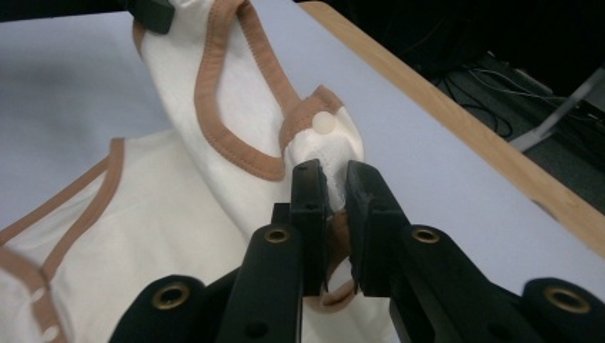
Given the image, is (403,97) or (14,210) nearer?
(14,210)

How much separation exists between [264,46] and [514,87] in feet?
6.794

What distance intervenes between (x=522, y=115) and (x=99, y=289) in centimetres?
195.8

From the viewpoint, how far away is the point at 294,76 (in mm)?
428

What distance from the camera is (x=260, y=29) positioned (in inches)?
6.83

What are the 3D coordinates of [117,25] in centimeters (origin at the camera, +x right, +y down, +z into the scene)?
(-26.0, -20.6, 43.5)

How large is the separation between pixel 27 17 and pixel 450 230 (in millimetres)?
579

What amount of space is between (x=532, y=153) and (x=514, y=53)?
752mm

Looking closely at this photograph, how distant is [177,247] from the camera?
0.251 m

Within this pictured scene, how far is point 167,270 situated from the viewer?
9.36 inches

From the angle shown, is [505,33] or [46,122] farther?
[505,33]

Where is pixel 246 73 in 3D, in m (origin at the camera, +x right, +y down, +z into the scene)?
(-0.031, -0.055, 0.174)

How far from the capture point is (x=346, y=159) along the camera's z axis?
114 mm

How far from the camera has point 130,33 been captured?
1.400 ft

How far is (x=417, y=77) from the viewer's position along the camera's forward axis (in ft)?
1.710

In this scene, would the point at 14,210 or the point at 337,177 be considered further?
the point at 14,210

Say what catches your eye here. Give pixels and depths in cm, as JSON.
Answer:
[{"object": "small white snap", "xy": [324, 123], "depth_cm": 11.9}]

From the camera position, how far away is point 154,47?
6.83 inches
